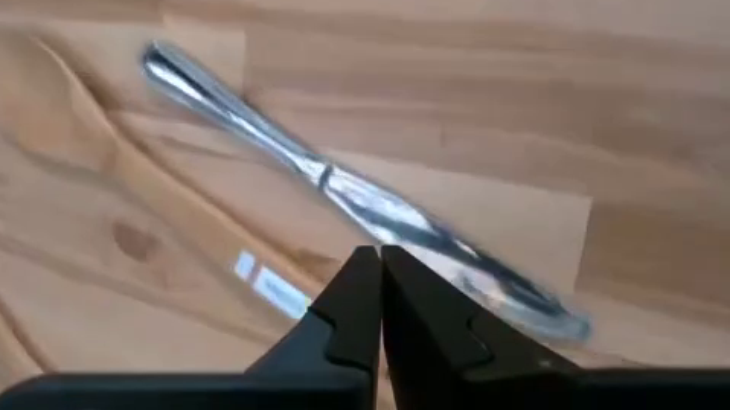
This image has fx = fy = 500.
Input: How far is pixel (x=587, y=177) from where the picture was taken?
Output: 166 millimeters
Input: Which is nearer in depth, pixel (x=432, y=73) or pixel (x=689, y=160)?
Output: pixel (x=689, y=160)
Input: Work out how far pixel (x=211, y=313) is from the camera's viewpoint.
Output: 236 millimeters
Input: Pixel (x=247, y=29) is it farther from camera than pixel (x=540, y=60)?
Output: yes
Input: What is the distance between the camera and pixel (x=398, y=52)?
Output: 183 millimeters
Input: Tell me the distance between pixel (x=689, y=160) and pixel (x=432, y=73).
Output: 86 millimeters
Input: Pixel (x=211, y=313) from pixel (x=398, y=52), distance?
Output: 149 millimeters
